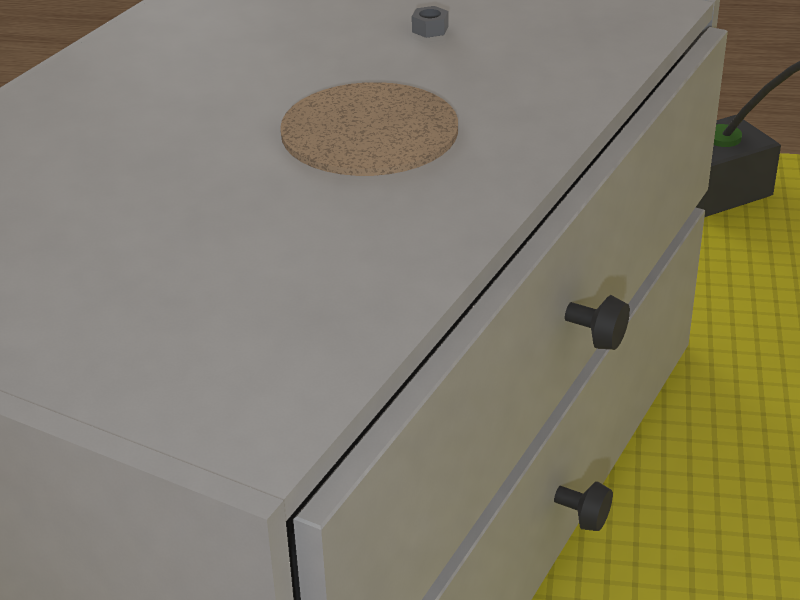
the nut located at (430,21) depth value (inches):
31.4
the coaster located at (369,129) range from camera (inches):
27.9
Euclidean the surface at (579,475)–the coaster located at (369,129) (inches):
9.6
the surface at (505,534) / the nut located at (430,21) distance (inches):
11.6
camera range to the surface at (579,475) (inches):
31.8
